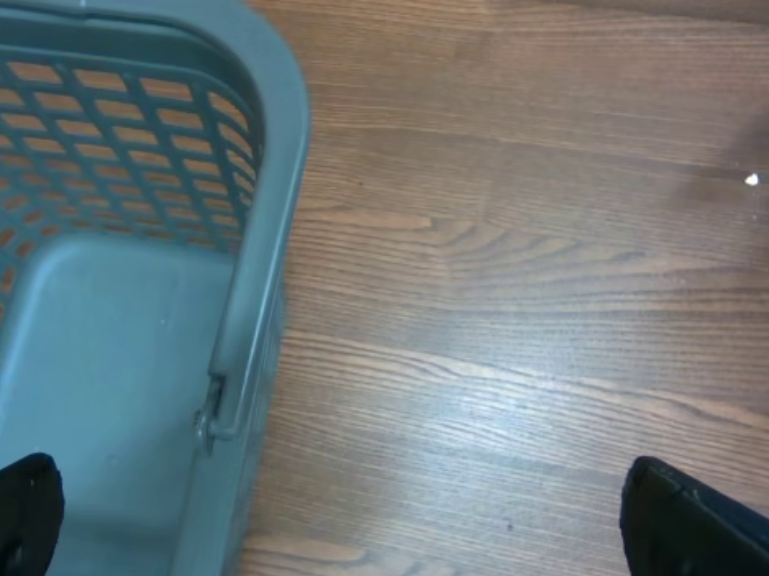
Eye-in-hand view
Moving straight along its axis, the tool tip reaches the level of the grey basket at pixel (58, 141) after 26 centimeters.
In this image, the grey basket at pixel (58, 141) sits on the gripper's left.
